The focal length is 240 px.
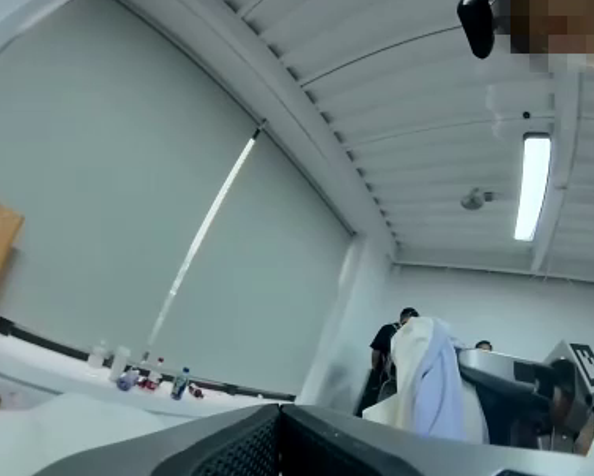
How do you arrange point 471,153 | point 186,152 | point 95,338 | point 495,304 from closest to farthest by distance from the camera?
point 95,338 < point 186,152 < point 471,153 < point 495,304

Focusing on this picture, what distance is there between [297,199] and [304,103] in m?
0.917

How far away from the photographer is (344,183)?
2.676m

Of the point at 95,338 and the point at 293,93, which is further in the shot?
the point at 293,93

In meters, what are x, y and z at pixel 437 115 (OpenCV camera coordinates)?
(1.190, -1.084, 1.884)

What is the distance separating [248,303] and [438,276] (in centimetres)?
300.2

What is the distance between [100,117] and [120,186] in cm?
47.7

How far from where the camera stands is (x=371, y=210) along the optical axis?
3.083 meters

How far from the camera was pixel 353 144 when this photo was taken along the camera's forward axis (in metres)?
2.501

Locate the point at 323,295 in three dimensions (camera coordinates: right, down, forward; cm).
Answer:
(32.3, 67.1, 275.2)

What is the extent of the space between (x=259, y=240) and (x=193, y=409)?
143.6 cm

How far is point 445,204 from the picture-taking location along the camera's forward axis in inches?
105.84

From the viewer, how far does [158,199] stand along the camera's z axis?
1.457 metres

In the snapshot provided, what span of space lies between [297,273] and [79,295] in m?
1.867

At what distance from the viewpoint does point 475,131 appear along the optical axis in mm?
1825

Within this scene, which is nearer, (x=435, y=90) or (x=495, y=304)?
(x=435, y=90)

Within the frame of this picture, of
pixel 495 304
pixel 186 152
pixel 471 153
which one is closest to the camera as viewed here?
pixel 186 152

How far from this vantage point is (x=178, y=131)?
158.8 centimetres

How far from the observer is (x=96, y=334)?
3.517ft

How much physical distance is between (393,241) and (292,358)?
7.889 ft

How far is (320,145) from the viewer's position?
2.332m

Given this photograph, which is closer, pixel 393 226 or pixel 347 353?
pixel 347 353

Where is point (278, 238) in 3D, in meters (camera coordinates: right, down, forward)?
(-0.177, 0.004, 2.254)
